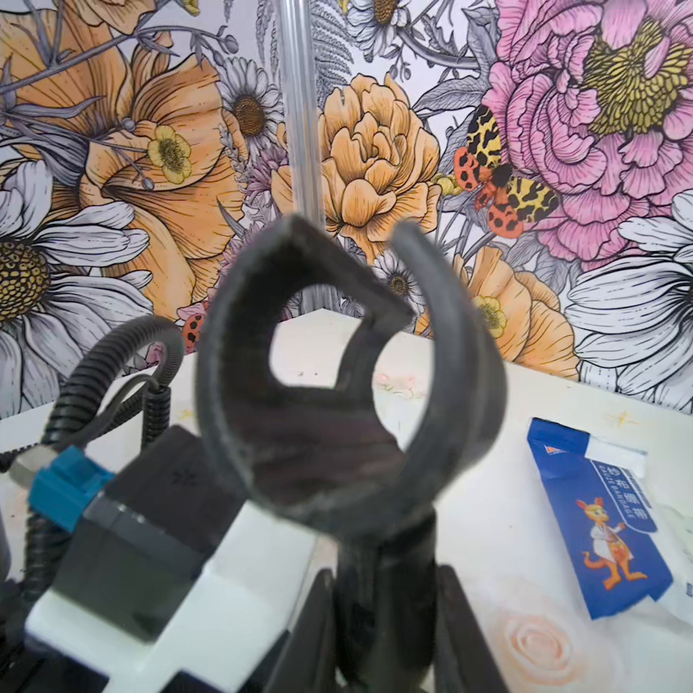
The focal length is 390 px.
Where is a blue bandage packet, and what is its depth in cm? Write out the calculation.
Position in the image: (599, 501)
Endpoints: (573, 429), (635, 603)
Size in pixels = √((635 - 573)² + (603 - 429)²) = 185 px
Actual size ≈ 12.8 cm
Depth = focal length × actual size / size in pixels = 390 × 12.8 / 185 = 27.0 cm
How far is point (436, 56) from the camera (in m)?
0.504
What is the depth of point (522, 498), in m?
0.311
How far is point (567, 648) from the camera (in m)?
0.213
